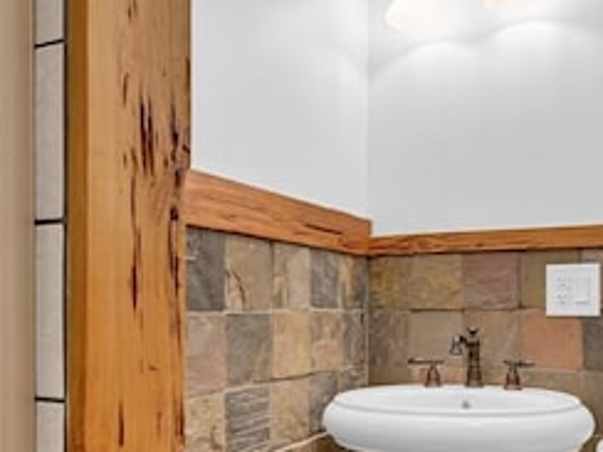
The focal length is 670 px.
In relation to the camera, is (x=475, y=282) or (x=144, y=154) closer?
(x=144, y=154)

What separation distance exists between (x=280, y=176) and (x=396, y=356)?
601mm

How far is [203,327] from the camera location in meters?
1.27

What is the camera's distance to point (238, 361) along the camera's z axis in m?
1.35

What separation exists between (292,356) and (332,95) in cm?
71

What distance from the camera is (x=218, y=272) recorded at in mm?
1323

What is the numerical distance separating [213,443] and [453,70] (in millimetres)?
1176

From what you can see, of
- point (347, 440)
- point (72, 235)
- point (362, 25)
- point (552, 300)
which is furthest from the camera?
point (362, 25)

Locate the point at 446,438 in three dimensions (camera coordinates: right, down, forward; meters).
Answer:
(0.27, 0.40, 1.18)

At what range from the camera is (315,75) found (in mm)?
1738

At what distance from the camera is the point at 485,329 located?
1675 mm

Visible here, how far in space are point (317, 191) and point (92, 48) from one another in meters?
0.95

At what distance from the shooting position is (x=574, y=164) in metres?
1.65

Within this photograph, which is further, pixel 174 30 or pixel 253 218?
pixel 253 218

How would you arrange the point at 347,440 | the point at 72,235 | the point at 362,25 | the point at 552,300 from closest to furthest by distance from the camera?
1. the point at 72,235
2. the point at 347,440
3. the point at 552,300
4. the point at 362,25

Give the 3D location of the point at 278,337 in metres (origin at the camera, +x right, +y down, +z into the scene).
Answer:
(-0.04, 0.25, 1.48)

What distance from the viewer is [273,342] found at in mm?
1461

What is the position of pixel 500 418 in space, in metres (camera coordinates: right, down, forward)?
(0.37, 0.36, 1.17)

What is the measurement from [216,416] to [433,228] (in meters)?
0.83

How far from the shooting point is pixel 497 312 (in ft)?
5.46

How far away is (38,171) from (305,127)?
936 mm

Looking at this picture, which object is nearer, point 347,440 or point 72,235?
point 72,235

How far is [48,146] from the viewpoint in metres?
0.81
